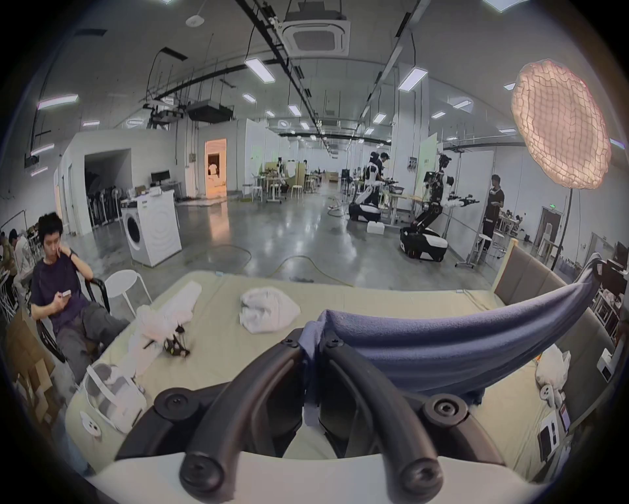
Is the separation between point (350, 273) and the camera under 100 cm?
No

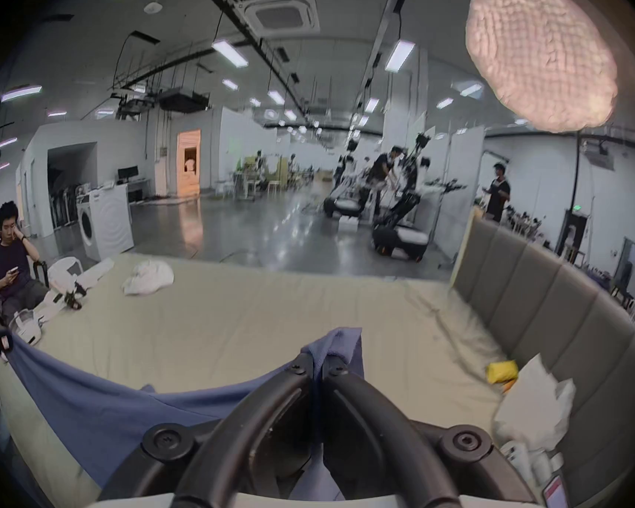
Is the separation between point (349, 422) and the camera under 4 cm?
No

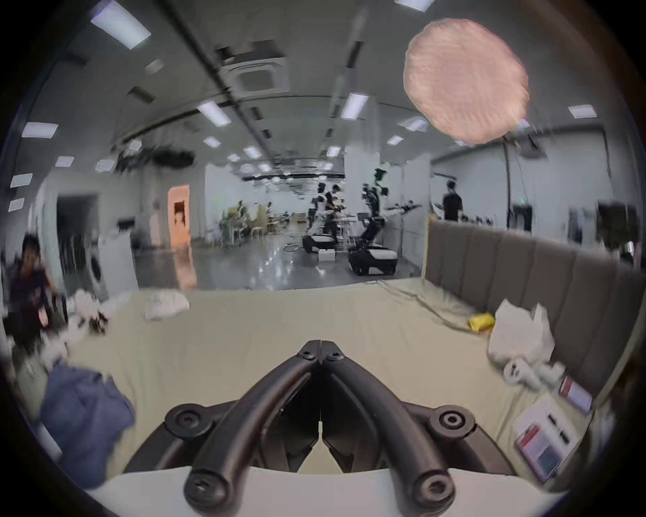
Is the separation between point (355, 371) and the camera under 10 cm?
Yes

